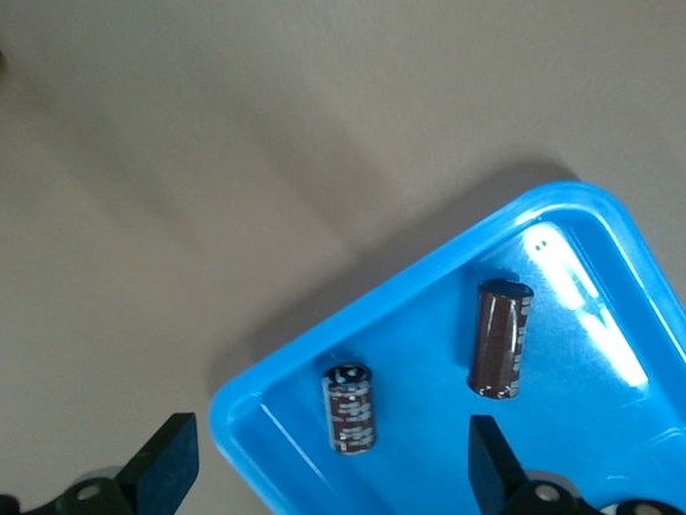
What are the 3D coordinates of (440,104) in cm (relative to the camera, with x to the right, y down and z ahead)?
(5.1, -8.0, 24.0)

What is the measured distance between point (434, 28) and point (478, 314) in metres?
0.151

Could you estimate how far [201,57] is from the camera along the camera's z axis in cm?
25.0

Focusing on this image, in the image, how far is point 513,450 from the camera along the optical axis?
0.288 m

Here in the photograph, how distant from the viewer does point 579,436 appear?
280 mm

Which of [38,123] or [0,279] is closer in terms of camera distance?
[38,123]

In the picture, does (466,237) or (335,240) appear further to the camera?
(335,240)

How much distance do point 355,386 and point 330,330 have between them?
0.038m

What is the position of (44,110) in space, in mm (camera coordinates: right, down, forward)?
(-170, -84, 269)

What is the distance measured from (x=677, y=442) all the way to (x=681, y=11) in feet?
0.798

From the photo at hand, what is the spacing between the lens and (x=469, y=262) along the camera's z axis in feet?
0.848

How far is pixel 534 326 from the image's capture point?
10.41 inches

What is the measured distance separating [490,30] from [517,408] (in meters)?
0.216

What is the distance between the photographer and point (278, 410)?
0.980ft

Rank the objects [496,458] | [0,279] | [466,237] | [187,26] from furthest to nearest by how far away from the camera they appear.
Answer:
[0,279] > [187,26] > [466,237] > [496,458]

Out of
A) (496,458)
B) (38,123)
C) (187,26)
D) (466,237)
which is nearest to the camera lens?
(496,458)

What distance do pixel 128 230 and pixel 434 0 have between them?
214 mm

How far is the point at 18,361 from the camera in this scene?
1.047 feet

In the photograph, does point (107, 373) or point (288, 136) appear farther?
point (107, 373)

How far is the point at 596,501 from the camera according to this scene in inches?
11.42

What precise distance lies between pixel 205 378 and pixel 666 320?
27.0cm

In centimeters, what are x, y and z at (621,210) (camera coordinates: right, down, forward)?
(13.2, -2.2, 21.2)

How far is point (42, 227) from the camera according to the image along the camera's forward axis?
290mm
